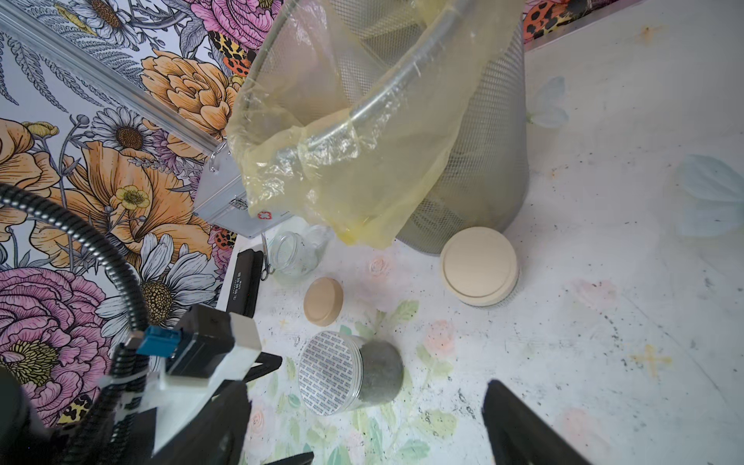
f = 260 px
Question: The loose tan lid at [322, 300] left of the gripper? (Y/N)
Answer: Y

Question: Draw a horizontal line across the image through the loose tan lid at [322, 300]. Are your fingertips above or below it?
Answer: The fingertips appear below the loose tan lid at [322, 300] in the image.

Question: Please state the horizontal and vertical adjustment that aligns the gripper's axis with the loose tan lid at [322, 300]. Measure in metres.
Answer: Shift 0.080 metres to the left and 0.211 metres down.

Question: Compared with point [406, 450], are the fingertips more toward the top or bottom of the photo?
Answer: The fingertips are nearer the top of the photo than point [406, 450].

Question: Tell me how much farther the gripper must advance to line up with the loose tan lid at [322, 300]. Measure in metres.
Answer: Looks like 0.317 metres.

